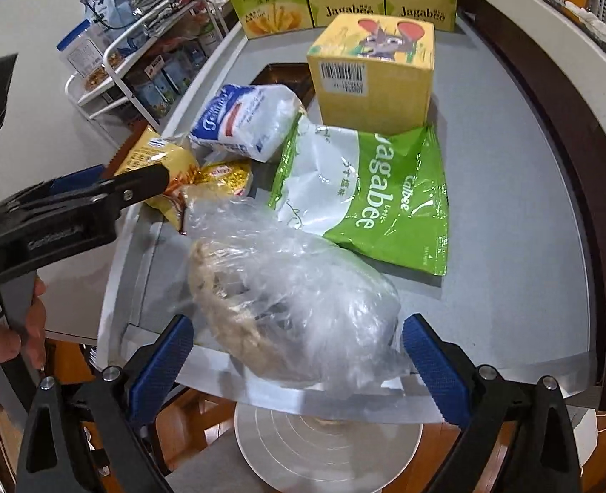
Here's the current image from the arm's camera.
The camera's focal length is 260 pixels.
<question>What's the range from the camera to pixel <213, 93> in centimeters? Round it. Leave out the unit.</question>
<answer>25</answer>
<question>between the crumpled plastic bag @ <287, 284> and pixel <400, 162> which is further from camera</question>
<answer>pixel <400, 162></answer>
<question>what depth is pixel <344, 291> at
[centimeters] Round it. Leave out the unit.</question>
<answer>10</answer>
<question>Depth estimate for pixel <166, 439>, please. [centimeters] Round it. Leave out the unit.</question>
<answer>78</answer>
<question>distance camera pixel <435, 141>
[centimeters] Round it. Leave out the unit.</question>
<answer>14</answer>
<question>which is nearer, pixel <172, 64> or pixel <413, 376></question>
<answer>pixel <413, 376></answer>
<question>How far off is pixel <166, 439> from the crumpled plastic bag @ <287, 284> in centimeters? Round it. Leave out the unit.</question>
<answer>121</answer>
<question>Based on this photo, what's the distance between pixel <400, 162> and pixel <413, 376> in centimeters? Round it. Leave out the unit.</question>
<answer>12</answer>
